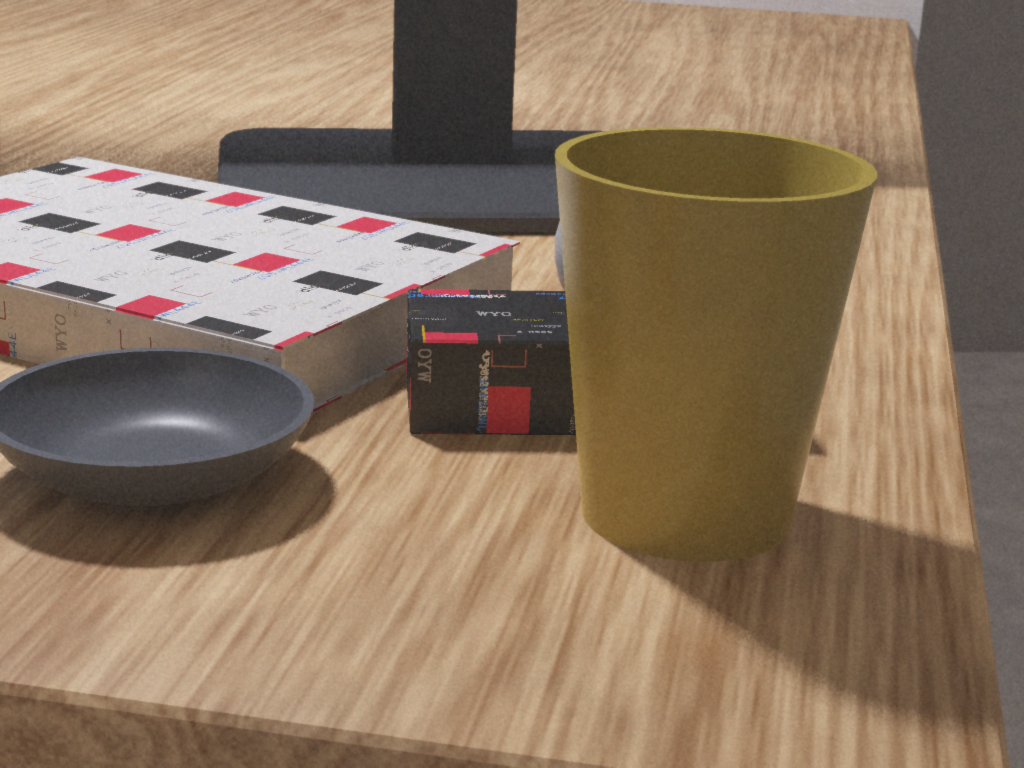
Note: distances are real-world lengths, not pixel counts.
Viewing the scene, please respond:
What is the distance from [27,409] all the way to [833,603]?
23.3 cm

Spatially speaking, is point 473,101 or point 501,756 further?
point 473,101

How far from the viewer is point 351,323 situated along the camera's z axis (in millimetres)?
558

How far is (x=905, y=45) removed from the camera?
1281 millimetres

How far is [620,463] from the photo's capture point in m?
0.453

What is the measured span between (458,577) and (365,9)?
3.162 feet

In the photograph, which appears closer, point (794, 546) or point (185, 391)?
point (794, 546)

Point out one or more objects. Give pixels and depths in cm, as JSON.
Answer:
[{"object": "bowl", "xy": [150, 423], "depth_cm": 51.8}]

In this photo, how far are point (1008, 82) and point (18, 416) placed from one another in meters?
2.647

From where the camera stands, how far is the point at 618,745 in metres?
0.372

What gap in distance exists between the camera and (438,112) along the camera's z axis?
816mm

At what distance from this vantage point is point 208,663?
397 mm

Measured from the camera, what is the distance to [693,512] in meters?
0.450

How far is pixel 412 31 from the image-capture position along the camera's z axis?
801 mm

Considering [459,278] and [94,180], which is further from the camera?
[94,180]

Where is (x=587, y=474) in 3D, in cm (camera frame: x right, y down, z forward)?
(2.0, 2.4, 46.7)

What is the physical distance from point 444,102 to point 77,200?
206 millimetres

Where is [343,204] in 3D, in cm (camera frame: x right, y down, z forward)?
(-7.2, -7.7, 74.7)
